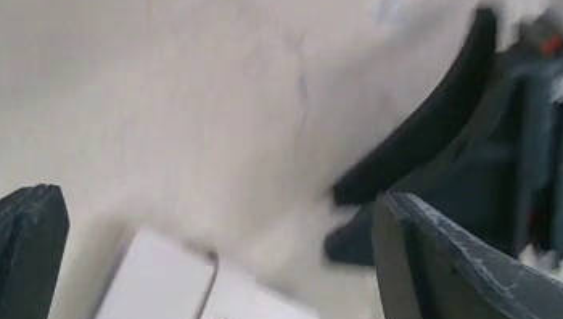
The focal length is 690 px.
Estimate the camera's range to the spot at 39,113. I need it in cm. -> Roughly 28.2 centimetres from the viewpoint.
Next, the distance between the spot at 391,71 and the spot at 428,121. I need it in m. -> About 0.079 metres.
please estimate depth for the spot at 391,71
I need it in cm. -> I'd estimate 40.3 centimetres.
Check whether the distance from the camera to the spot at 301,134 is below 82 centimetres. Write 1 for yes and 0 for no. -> 1
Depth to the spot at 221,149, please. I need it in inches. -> Approximately 13.1 inches.
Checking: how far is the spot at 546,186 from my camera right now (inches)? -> The spot at 546,186 sits about 10.6 inches away.
